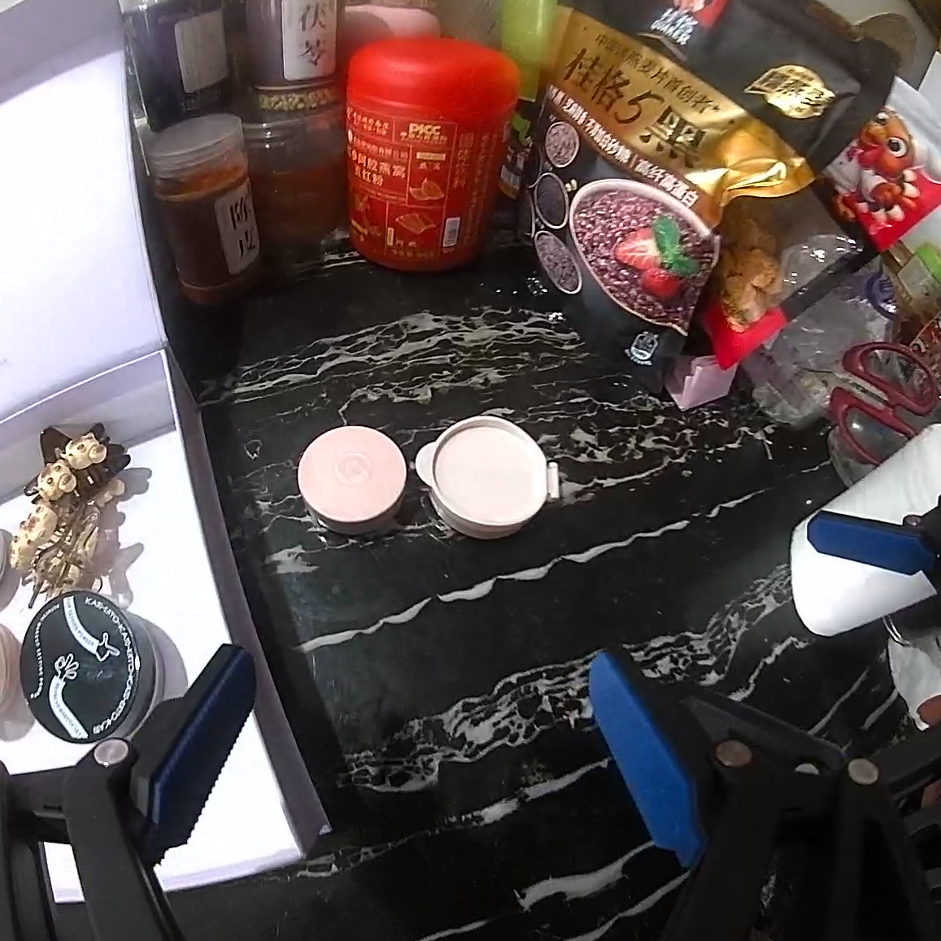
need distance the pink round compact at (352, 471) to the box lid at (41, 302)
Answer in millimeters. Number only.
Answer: 185
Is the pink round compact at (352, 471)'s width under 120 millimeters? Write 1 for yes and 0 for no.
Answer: 1
